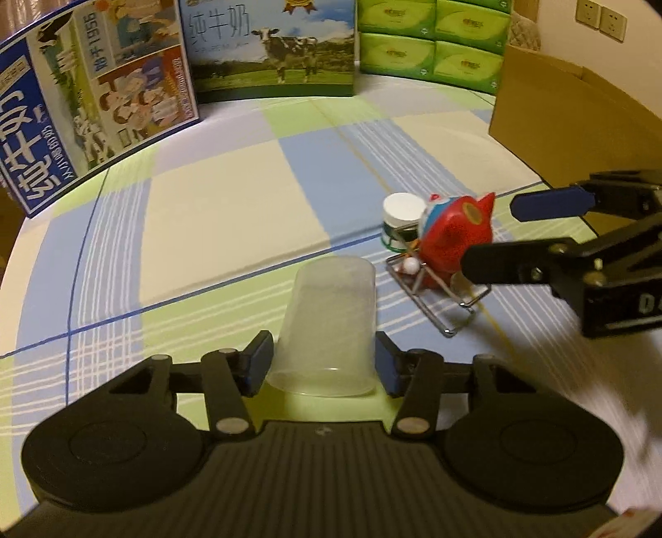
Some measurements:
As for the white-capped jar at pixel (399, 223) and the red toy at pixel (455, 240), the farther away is the white-capped jar.
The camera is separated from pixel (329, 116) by 35.9cm.
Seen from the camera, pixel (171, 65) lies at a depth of 28.7cm.
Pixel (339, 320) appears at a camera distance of 14.2cm.
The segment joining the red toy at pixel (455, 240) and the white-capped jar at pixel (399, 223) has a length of 5.7cm.
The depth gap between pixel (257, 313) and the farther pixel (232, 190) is 7.9cm.
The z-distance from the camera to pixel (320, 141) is 31.6cm.
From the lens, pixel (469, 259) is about 12.5cm away.
